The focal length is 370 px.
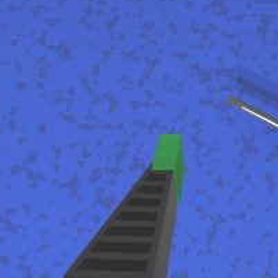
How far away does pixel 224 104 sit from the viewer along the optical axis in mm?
232

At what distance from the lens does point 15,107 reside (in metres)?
0.264

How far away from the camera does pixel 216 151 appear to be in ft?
0.754

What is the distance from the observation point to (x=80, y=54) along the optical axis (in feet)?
0.848

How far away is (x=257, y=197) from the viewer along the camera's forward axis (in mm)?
220

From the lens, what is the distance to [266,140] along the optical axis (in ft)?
0.731

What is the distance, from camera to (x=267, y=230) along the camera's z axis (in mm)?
217

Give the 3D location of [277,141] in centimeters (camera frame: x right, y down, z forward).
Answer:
(8.8, 0.2, 22.1)

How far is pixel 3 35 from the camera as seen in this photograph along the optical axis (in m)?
0.273

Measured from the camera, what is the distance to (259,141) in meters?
0.224
